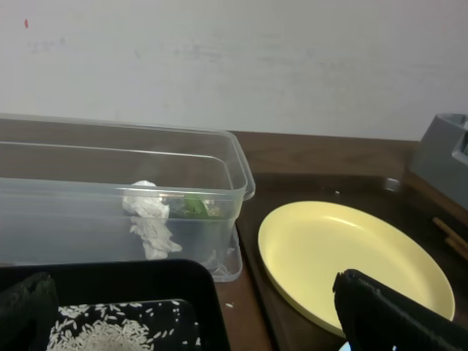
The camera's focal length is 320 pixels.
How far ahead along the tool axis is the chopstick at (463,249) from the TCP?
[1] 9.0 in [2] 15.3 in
1

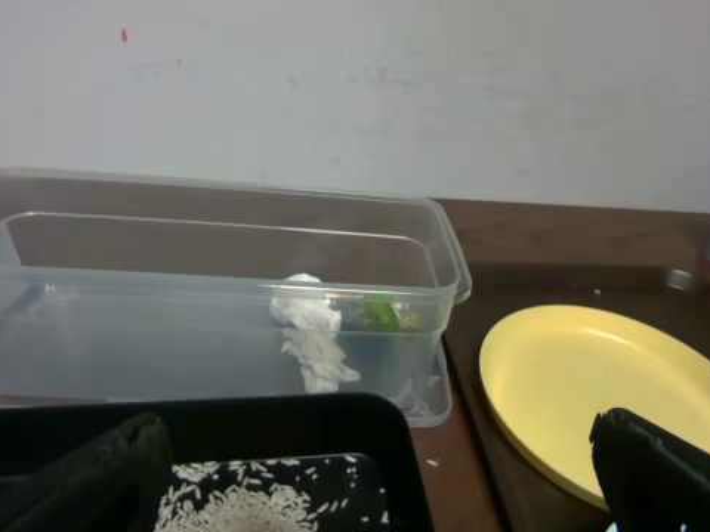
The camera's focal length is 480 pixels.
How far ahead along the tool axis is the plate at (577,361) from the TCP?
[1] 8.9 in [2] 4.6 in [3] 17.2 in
1

